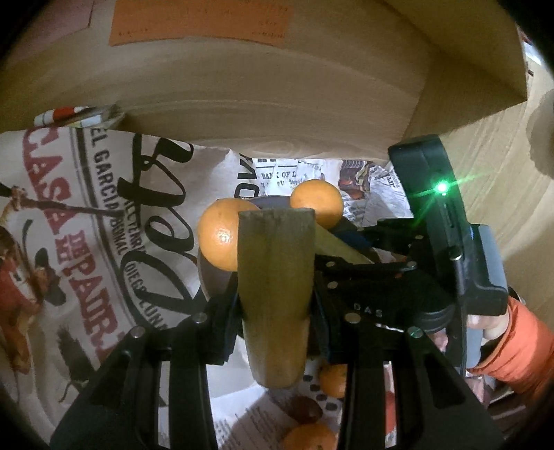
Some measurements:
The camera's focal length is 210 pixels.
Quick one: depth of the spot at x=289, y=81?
about 23.2cm

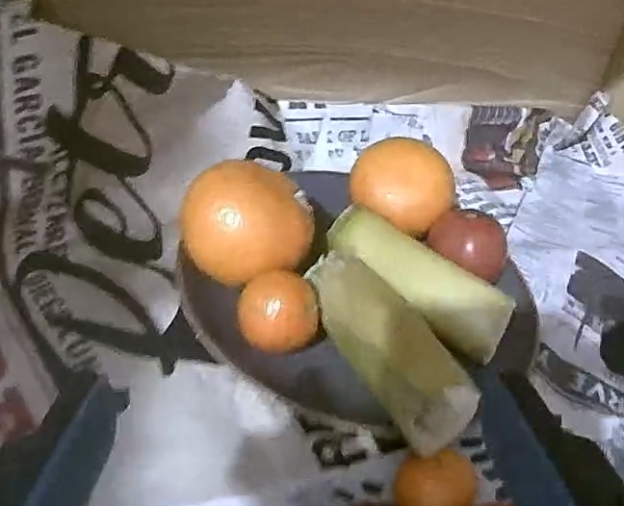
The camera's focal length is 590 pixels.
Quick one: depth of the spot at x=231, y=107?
about 36.3cm

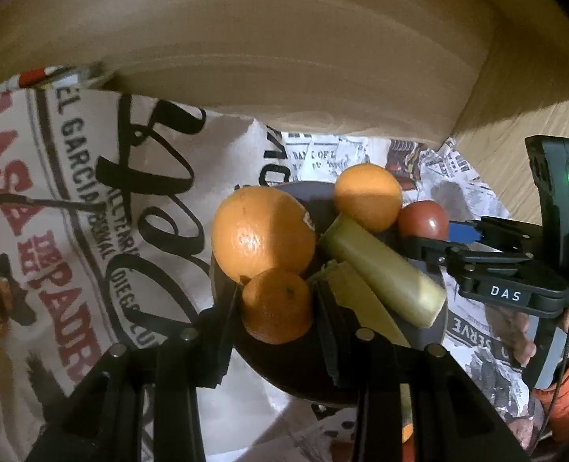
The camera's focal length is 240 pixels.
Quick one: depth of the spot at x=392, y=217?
about 19.2cm

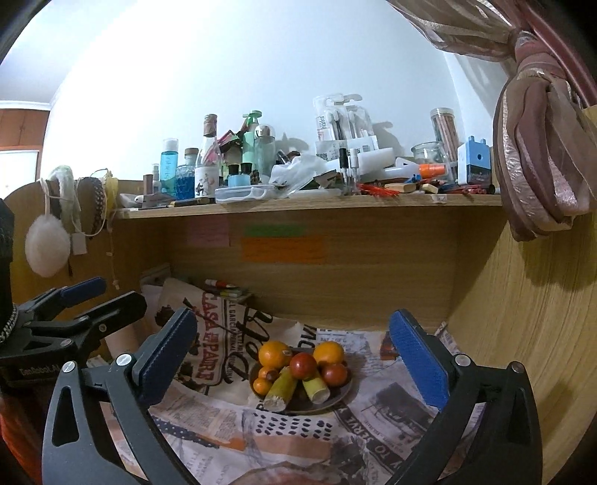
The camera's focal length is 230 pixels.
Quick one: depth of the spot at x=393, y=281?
about 48.4cm

